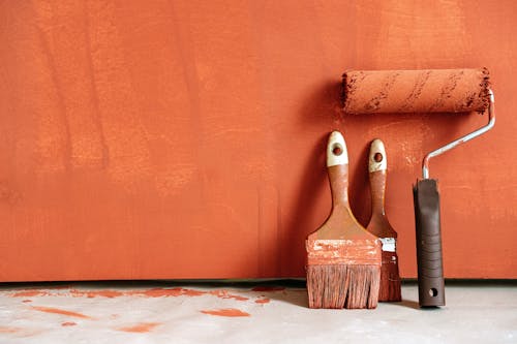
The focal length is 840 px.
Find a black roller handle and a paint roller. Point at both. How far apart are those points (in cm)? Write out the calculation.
Black roller handle: pixel (428, 244), depth ≈ 94.5 cm
Paint roller: pixel (423, 101), depth ≈ 101.2 cm
Difference across the image ≈ 16.5 cm
Depth difference = 101.2 − 94.5 = 6.7 cm
Total distance = √(difference across the image² + depth difference²) = √(16.5² + 6.7²) = 17.8 cm
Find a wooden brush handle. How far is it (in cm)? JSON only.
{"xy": [378, 196], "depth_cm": 102.5}
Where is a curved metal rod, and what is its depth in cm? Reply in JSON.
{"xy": [461, 138], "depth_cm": 100.9}
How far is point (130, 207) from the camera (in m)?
1.078
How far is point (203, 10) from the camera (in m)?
1.078
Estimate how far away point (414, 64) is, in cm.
106.2
